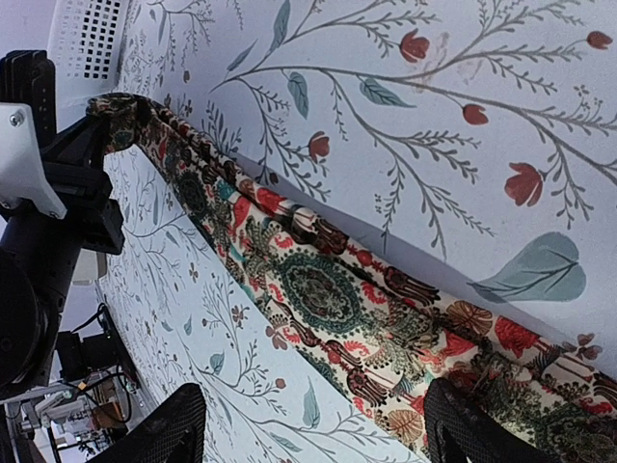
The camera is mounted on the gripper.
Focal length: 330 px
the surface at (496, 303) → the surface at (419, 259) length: 3 centimeters
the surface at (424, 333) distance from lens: 9 centimeters
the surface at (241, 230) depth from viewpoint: 15 centimeters
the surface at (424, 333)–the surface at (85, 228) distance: 20 centimeters
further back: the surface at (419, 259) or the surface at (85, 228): the surface at (85, 228)
